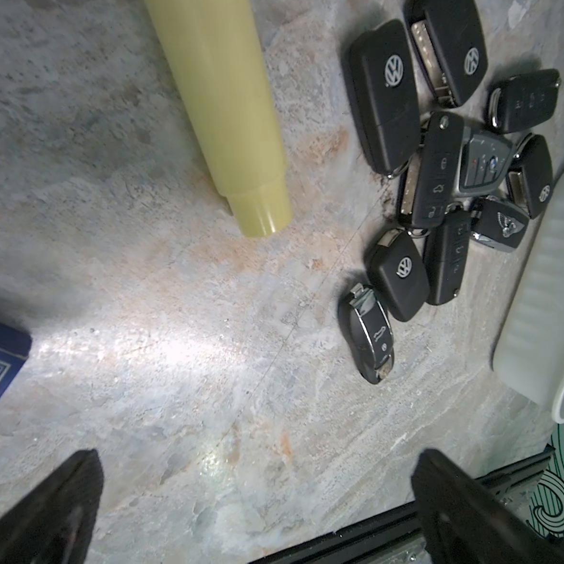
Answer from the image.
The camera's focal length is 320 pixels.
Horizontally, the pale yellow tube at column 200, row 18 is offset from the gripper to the left.
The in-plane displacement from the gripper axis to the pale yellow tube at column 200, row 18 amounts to 1.6 cm to the left and 11.0 cm up.
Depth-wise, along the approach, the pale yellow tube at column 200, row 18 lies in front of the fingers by 5.7 cm.
